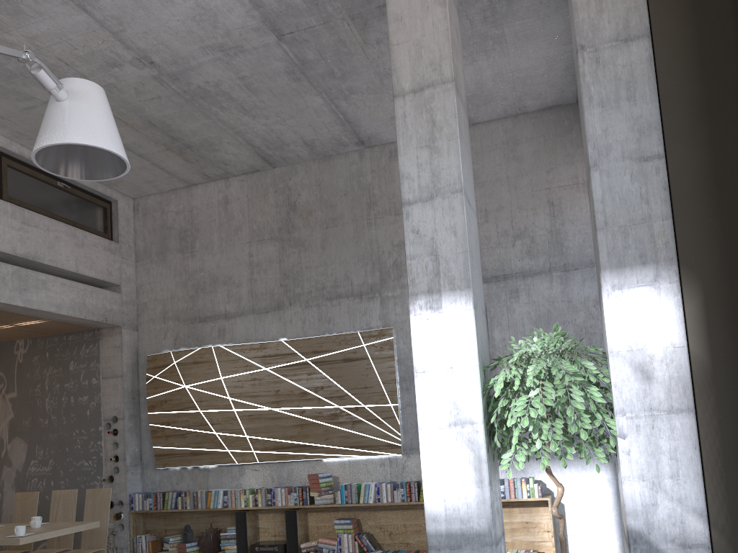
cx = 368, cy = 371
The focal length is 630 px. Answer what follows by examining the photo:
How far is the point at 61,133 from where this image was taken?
2.93 m

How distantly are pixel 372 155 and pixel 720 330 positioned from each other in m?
5.38

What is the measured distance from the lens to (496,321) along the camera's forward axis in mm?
7200

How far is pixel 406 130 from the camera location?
13.4ft

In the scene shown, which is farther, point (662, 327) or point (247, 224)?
point (247, 224)

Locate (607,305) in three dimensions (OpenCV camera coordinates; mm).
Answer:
(1365, -377, 3611)

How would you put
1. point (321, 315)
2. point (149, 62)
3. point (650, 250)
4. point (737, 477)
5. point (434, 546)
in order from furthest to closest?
point (321, 315), point (149, 62), point (434, 546), point (650, 250), point (737, 477)

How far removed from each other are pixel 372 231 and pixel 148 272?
3.30m

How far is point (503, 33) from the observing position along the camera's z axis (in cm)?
574

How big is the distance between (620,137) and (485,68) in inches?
123

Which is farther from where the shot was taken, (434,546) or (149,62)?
(149,62)

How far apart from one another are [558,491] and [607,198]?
5.86 feet

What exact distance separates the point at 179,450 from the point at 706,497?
651cm

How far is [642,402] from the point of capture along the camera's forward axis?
3.52 meters

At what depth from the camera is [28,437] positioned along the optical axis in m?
8.85

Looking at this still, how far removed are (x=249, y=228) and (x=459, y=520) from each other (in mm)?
5701

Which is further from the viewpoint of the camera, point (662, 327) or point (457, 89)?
point (457, 89)

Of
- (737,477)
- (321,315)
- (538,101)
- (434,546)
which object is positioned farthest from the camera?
(321,315)

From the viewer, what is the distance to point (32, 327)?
323 inches

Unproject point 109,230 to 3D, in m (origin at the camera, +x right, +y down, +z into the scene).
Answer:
(-3.51, -1.92, 8.55)

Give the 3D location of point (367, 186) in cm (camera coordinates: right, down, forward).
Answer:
(-2, -230, 782)

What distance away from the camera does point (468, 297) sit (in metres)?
3.88

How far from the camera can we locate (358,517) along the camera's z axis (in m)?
7.55
